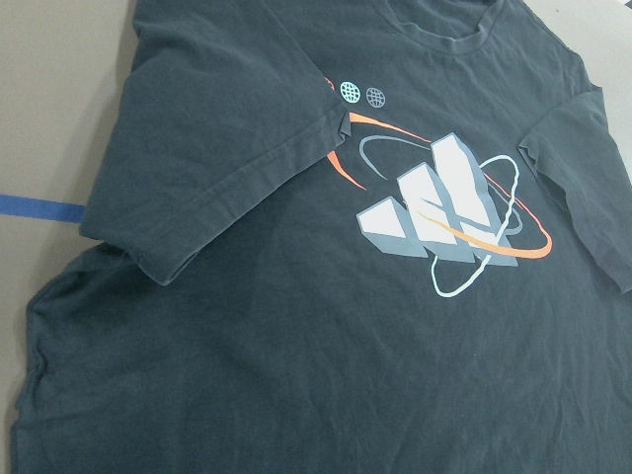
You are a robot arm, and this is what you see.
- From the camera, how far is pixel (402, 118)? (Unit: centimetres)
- 37.1 cm
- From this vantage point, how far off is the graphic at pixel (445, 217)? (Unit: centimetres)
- 37.3 cm
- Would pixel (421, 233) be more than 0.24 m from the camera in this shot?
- Yes
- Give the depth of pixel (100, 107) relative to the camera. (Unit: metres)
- 0.260 m
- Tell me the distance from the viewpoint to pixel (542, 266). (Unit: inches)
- 16.5 in
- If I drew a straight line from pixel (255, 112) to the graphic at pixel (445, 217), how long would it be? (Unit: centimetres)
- 17.9 cm
